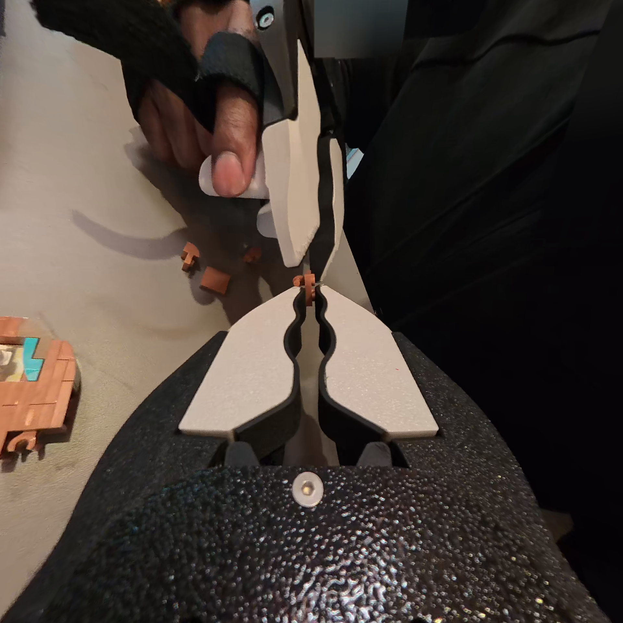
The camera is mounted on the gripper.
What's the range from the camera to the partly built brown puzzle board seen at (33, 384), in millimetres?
Looks like 92 mm.

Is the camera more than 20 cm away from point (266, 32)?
no

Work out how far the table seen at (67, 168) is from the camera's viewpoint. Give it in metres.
Close to 0.149 m.

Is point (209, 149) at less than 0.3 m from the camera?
yes

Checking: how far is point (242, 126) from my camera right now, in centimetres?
Approximately 10.8 cm.

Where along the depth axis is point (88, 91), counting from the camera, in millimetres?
Looks like 181 mm.

